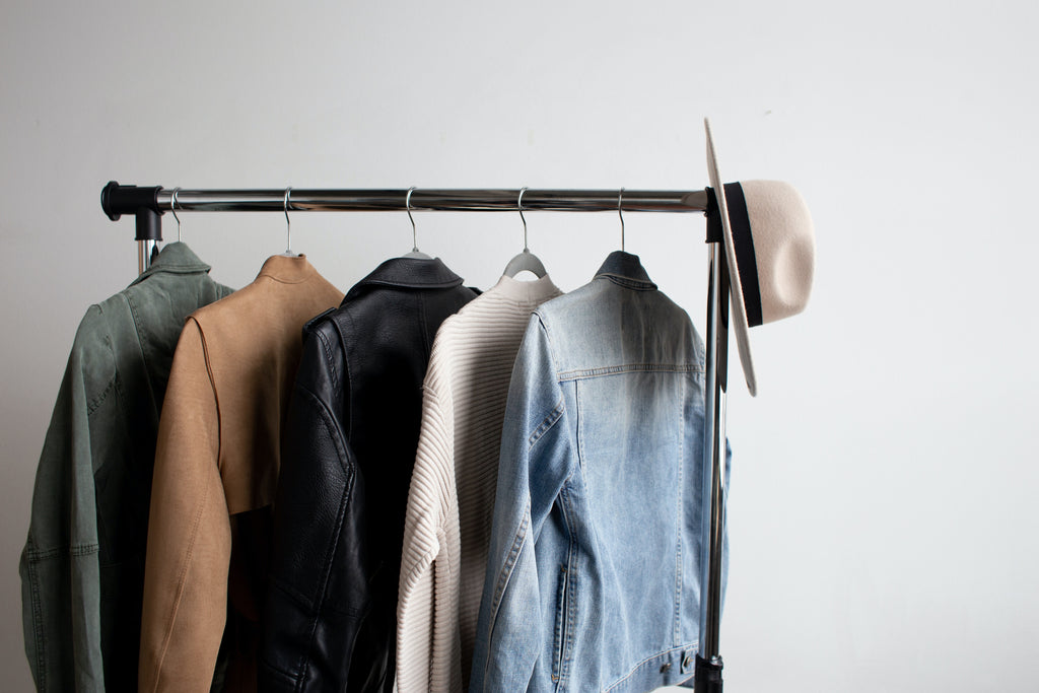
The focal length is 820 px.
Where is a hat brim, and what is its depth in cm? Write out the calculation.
Pixel: (733, 268)
Opposite edges: (705, 119), (753, 395)
Size in the image = √((753 - 705)² + (395 - 119)²) = 280 px
Physical size ≈ 34.3 cm
Depth = focal length · physical size / size in the image = 820 · 34.3 / 280 = 100.4 cm
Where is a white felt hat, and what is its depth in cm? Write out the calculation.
Pixel: (762, 252)
Opposite edges: (705, 119), (755, 393)
Size in the image = √((755 - 705)² + (393 - 119)²) = 279 px
Physical size ≈ 35.0 cm
Depth = focal length · physical size / size in the image = 820 · 35.0 / 279 = 102.9 cm
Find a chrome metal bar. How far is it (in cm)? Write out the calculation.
Pixel: (430, 201)
Opposite edges: (156, 201), (704, 201)
Size in the image = 704 - 156 = 548 px
Physical size ≈ 79.1 cm
Depth = focal length · physical size / size in the image = 820 · 79.1 / 548 = 118.4 cm
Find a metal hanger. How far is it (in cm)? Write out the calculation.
Pixel: (525, 254)
Opposite edges: (521, 189), (528, 271)
Size in the image = √((528 - 521)² + (271 - 189)²) = 82 px
Physical size ≈ 12.3 cm
Depth = focal length · physical size / size in the image = 820 · 12.3 / 82 = 123.0 cm
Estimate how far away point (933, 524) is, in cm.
180.4
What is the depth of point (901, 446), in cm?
180.0
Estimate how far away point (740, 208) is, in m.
1.04
